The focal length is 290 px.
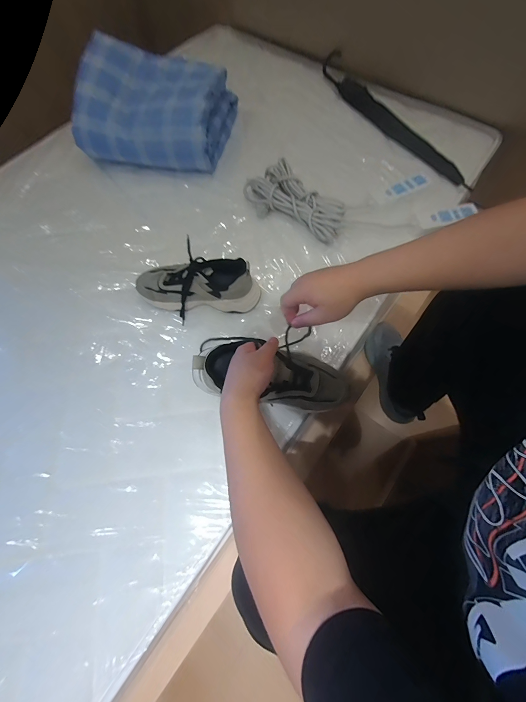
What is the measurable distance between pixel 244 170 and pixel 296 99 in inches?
11.82

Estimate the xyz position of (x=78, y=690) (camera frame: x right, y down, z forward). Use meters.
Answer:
(-0.278, 0.511, 0.444)

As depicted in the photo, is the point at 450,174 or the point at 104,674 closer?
the point at 104,674

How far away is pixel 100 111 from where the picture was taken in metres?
0.73

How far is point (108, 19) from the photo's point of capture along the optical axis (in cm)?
113.5

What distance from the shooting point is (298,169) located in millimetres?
805

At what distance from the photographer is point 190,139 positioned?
0.73m

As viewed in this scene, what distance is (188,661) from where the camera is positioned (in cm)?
91.2

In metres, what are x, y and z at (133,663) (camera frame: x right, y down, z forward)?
(-0.205, 0.494, 0.465)

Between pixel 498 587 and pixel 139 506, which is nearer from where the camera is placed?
pixel 498 587

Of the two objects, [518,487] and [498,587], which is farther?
[518,487]

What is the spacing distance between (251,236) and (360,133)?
48.6 cm

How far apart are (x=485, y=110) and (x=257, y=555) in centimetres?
156.6

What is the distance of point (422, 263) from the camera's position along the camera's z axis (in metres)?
0.34

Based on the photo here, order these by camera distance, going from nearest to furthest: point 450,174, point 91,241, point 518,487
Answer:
point 518,487 → point 91,241 → point 450,174

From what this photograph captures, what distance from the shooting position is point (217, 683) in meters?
0.92

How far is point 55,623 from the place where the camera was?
475mm

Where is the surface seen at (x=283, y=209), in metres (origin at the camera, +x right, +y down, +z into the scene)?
(0.052, -0.364, 0.757)

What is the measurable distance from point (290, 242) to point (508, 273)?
51.5cm

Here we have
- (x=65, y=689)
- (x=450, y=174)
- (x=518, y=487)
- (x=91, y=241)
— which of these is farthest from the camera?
(x=450, y=174)

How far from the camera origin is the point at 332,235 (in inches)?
28.26

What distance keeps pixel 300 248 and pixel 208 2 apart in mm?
1080

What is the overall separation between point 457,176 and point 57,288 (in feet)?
3.49
